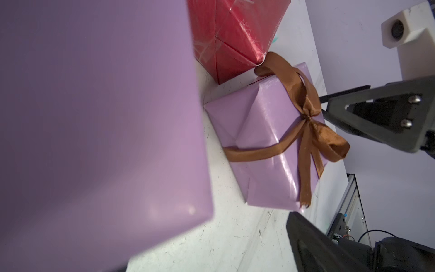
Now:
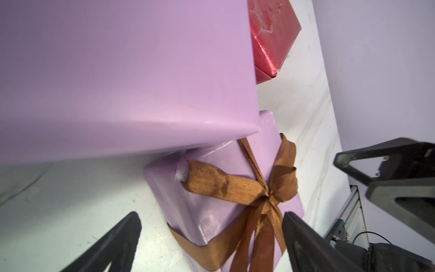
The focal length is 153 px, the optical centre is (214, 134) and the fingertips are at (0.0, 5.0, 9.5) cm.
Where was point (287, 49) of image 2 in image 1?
[275, 26]
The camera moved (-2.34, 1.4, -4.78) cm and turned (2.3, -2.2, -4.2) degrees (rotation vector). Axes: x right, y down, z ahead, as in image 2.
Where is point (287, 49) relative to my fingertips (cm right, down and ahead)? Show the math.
Same point in image 1: (275, 26)
Lens distortion: small
With the camera's turn undone = (275, 26) rotated by (-2.3, 2.2, 4.2) degrees = (288, 38)
Disparity in y = 38 - 49 = -11 px
Pixels from centre = 38 - 134 = -96 px
Depth = (focal length * move down - pixels from centre * move ahead) / disparity = (153 * 1.4 - (-96) * (-4.78)) / (-11) = (214.2 - 458.88) / (-11) = -244.68 / (-11) = 22.2 cm
Right of the camera ~ 10.8 cm
Down from the camera ~ -11.5 cm
Offset = (right, down, depth) - fingertips = (10.8, -11.5, 22.2) - (0.0, 5.0, 9.5) = (10.8, -16.5, 12.7) cm
Would closing now pinch that exact spot? no
